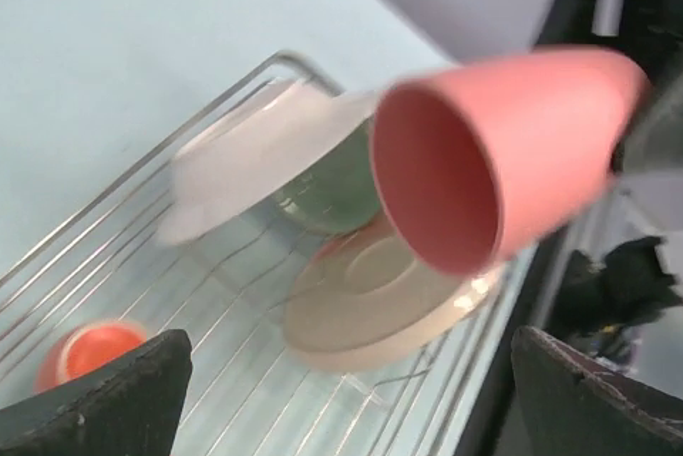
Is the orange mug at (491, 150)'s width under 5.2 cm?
No.
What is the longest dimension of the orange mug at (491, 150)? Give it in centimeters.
9.7 cm.
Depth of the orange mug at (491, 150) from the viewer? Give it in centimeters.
18.6 cm.
